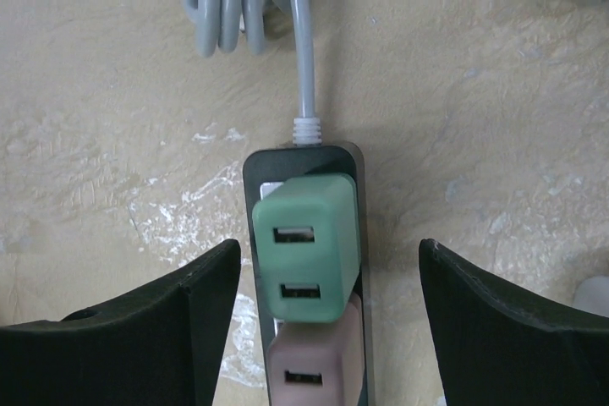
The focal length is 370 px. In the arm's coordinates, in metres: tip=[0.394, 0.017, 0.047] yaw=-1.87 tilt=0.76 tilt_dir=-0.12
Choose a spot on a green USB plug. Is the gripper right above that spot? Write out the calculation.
Green USB plug: at (304, 217)
Going straight down, the gripper lands at: (329, 246)
Gap right in the image ≈ -0.001 m
Gap up in the image ≈ 0.019 m
Image right, in the arm's axes = (cos(yaw), sin(yaw)) = (cos(-1.87), sin(-1.87)) = (-0.295, -0.956)
Image up, in the arm's axes = (-sin(yaw), cos(yaw)) = (0.956, -0.295)
Move = gap right * image right + gap up * image up = -0.001 * (-0.295, -0.956) + 0.019 * (0.956, -0.295) = (0.018, -0.005) m
Goal = tip + move = (0.394, 0.017) + (0.018, -0.005) = (0.412, 0.012) m
Distance to move = sqrt(0.018^2 + (-0.005)^2) = 0.019 m
Lined up (within 0.02 m)? 0.019 < 0.02, so yes
